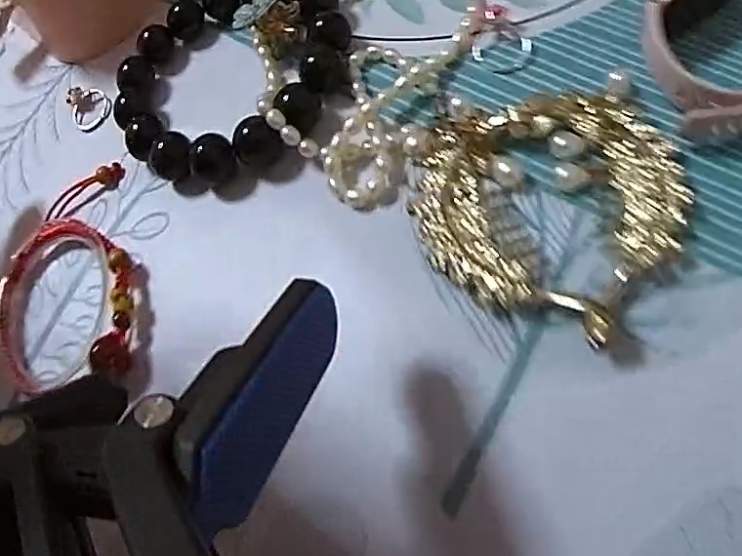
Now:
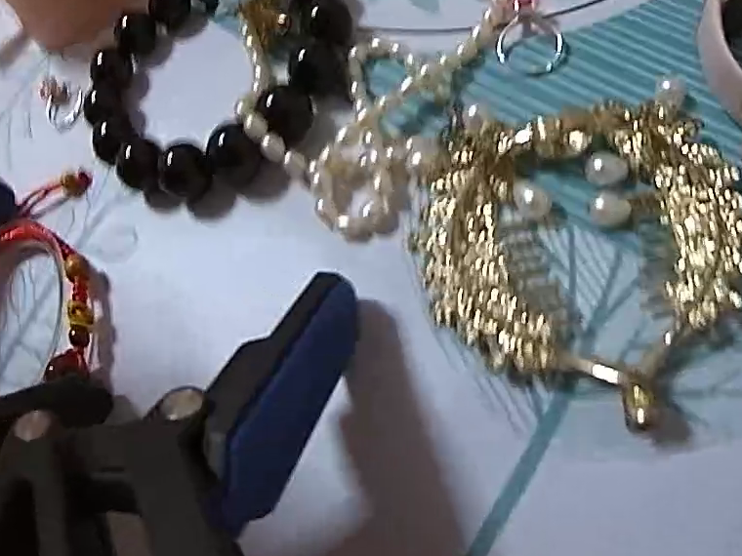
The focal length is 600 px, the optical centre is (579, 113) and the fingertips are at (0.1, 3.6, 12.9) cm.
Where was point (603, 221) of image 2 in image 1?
[566, 187]
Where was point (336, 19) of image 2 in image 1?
[337, 30]
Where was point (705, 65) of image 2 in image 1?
[647, 60]
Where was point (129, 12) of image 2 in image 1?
[149, 27]
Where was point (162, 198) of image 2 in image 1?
[191, 184]
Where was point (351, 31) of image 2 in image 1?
[351, 40]
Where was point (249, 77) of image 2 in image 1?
[263, 81]
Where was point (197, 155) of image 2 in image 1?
[224, 144]
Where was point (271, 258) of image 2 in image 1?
[292, 230]
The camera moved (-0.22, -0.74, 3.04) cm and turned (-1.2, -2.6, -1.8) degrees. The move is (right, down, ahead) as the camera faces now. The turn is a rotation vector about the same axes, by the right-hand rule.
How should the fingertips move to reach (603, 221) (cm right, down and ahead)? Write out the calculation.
In image 1: (566, 187)
Lens distortion: small
Without the rotation = (566, 187) rotated by (1.2, 2.6, 1.8) degrees = (591, 174)
Parallax in y = 174 - 221 = -47 px
Pixels from centre = 174 - 113 = 61 px
Depth = (focal length · move down - pixels from centre · move ahead) / parallax = (600 · (-0.74) - 61 · 3.04) / (-47) = (-444 - 185.44) / (-47) = -629.44 / (-47) = 13.4 cm
Right of the camera = (x - centre x) · depth / focal length = (603 - 579) · 13.4 / 600 = 0.5 cm
Down from the camera = (y - centre y) · depth / focal length = (221 - 113) · 13.4 / 600 = 2.4 cm
From the fingertips = (right, down, depth) - fingertips = (0.5, 2.4, 13.4) - (0.1, 3.6, 12.9) = (0.4, -1.2, 0.5) cm
If I closed now, would that point be between the fingertips? maybe
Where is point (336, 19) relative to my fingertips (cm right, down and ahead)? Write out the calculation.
In image 1: (337, 30)
Lens distortion: large, but it has little effect on this depth
Without the rotation = (337, 30) rotated by (1.2, 2.6, 1.8) degrees = (370, 12)
Parallax in x = 370 - 336 = 34 px
Pixels from centre = 370 - 579 = -209 px
Depth = (focal length · move right - pixels from centre · move ahead) / parallax = (600 · (-0.22) - (-209) · 3.04) / 34 = (-132 - (-635.36)) / 34 = 503.36 / 34 = 14.8 cm
Right of the camera ≈ -6.4 cm
Down from the camera ≈ -2.5 cm
From the fingertips = (right, down, depth) - fingertips = (-6.4, -2.5, 14.8) - (0.1, 3.6, 12.9) = (-6.5, -6.1, 1.9) cm
If I closed now, would that point be between the fingertips? no
